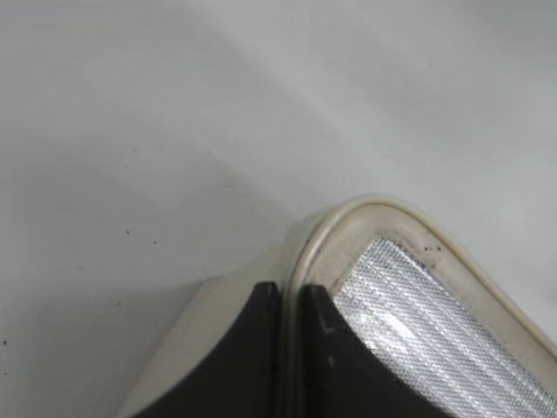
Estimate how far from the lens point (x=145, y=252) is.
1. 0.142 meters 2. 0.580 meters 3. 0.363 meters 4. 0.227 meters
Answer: 4
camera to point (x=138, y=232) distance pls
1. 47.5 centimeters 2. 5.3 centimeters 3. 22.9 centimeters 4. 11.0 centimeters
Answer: 3
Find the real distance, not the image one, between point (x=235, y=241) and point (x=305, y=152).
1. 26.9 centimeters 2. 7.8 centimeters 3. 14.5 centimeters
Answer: 2
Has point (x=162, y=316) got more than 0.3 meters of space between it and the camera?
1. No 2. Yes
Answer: 1
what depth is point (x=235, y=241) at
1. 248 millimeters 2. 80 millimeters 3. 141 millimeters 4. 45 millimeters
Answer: 1
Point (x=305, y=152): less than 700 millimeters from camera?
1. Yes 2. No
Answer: 1
